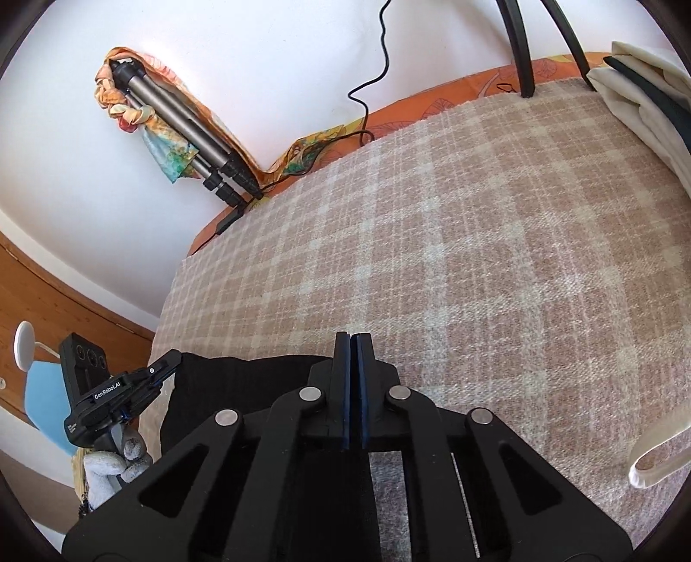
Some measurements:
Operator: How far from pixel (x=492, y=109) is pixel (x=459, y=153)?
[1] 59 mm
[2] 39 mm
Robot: 1
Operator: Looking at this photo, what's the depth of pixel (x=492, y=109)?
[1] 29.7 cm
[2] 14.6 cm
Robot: 2
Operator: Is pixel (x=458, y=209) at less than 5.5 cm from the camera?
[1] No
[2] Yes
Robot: 1
